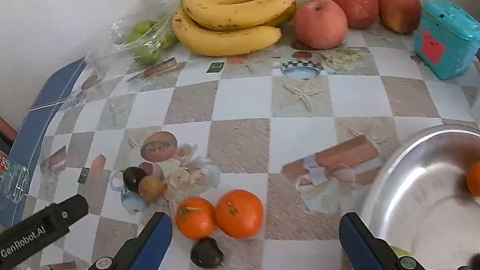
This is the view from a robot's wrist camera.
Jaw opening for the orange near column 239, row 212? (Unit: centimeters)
It measures about 3.7 centimeters.

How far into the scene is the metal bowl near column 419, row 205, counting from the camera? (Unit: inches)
It's 6.7 inches away.

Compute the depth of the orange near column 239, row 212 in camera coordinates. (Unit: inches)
Looks like 6.8 inches.

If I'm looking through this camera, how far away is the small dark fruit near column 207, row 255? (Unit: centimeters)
17.4 centimeters.

